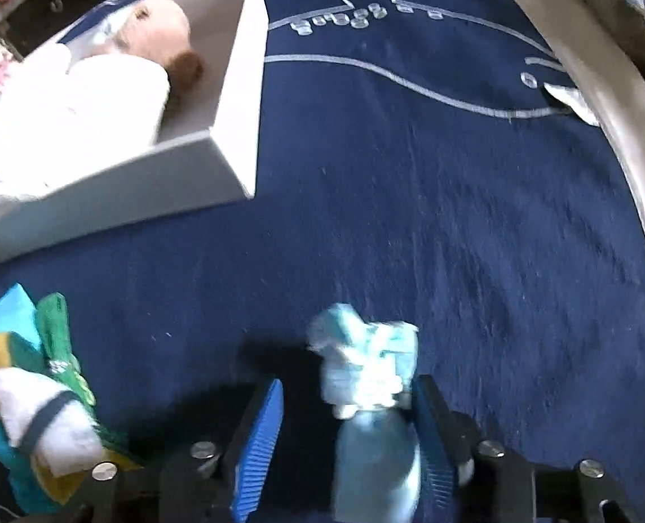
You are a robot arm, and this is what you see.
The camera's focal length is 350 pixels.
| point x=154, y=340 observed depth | 14.2 cm |
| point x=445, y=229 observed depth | 14.0 cm |
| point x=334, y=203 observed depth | 15.1 cm |
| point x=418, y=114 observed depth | 16.3 cm |
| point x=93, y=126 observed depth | 12.0 cm |
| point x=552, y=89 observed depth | 16.1 cm |
